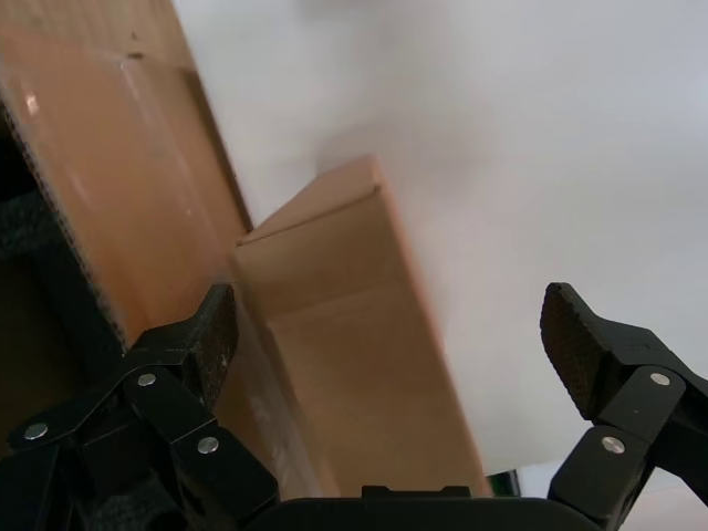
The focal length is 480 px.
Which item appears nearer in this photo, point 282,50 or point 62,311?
point 282,50

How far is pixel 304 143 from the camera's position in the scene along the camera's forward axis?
0.361m

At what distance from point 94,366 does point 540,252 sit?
0.459 m

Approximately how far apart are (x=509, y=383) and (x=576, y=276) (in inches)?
4.42

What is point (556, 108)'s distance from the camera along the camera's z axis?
35.1 cm

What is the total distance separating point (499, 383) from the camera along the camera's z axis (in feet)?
1.407

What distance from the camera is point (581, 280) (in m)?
0.391

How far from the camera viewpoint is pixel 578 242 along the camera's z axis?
38.1 cm

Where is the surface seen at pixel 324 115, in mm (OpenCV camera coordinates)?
(-22, -110, 354)

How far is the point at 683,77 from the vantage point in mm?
343

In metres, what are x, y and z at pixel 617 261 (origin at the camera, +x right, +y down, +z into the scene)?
(0.211, -0.003, 0.385)

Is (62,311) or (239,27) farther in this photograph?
(62,311)

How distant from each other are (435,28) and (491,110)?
70mm

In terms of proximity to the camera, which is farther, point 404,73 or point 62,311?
point 62,311

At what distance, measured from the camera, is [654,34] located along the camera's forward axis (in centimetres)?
33.4

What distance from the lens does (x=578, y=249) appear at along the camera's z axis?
38.2cm

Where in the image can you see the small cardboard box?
[356, 354]

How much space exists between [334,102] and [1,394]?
0.416 meters
